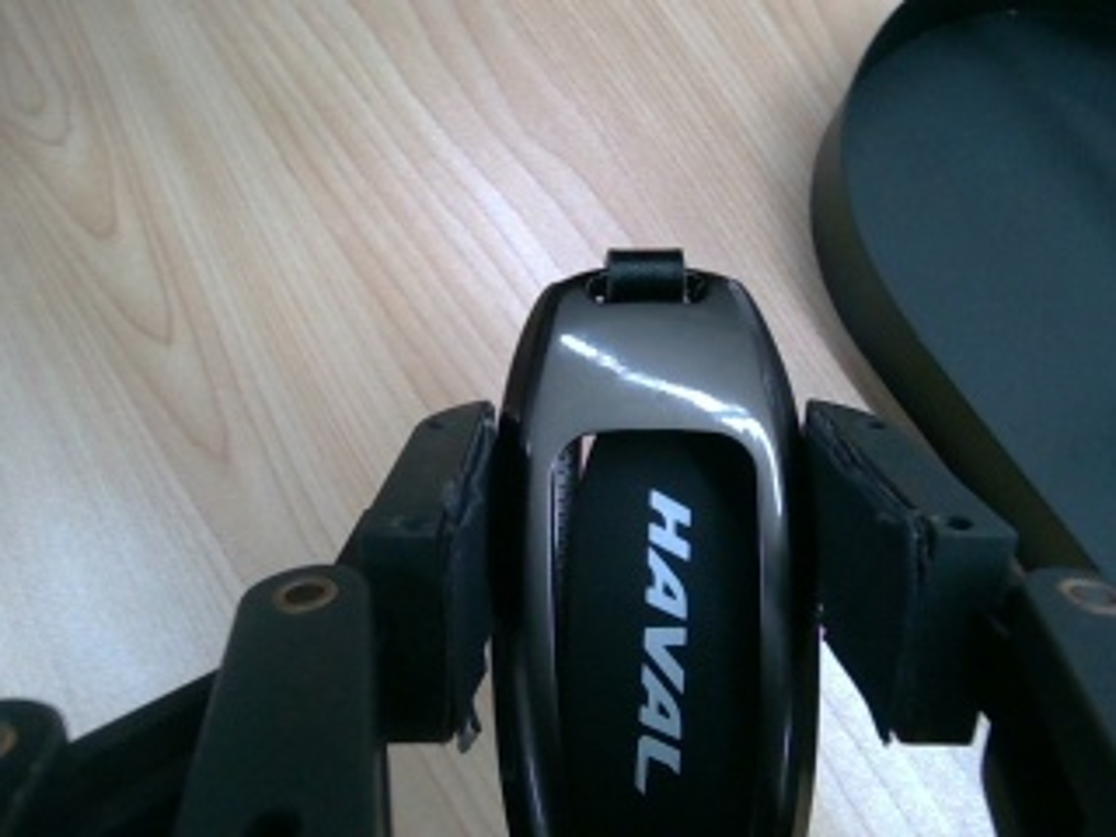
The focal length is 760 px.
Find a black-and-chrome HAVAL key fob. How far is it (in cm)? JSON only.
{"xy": [653, 636], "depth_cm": 8.5}
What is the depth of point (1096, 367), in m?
0.214
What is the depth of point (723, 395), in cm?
8.9
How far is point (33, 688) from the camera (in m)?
0.192
